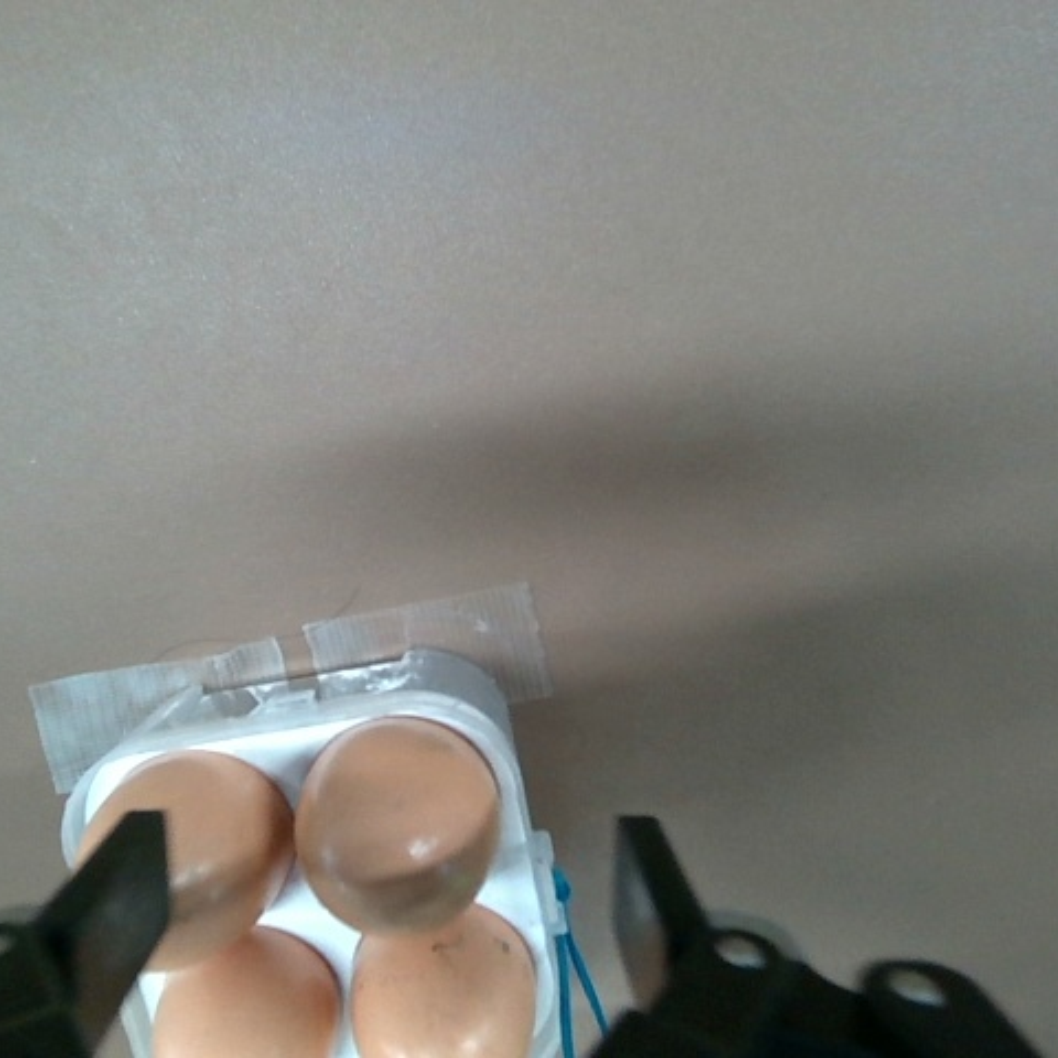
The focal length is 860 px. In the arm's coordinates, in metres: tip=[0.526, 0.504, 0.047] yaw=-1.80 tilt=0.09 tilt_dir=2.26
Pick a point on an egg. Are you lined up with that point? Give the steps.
Egg: at (397, 821)
Spot straight below the gripper: (401, 831)
Gap right in the picture ~ -0.001 m
Gap up in the picture ~ 0.001 m
Picture right, in the arm's axes = (cos(yaw), sin(yaw)) = (cos(-1.80), sin(-1.80)) = (-0.227, -0.974)
Picture up, in the arm's axes = (-sin(yaw), cos(yaw)) = (0.974, -0.227)
Move = gap right * picture right + gap up * picture up = -0.001 * (-0.227, -0.974) + 0.001 * (0.974, -0.227) = (0.001, 0.001) m
Target = tip + move = (0.526, 0.504) + (0.001, 0.001) = (0.527, 0.505) m
Distance to move = sqrt(0.001**2 + 0.001**2) = 0.001 m
Lined up (within 0.02 m)? 0.001 < 0.02, so yes
